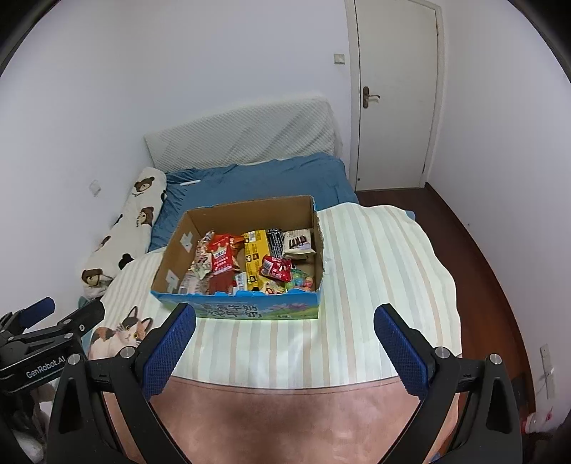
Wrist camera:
What's the camera's distance to the spot located at (299,245)? 0.48 m
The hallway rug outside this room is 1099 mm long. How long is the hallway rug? The hallway rug is 1099 mm long.
please estimate depth for point (143,150) 1.48 m
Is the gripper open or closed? Open
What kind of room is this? A bedroom
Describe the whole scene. An open cardboard box of colourful packets sits on a bed with a pale striped cover. Behind it are blue bedding and a white headboard, and a closed white door stands to the right. Black gripper parts with blue pads show at the lower edges.
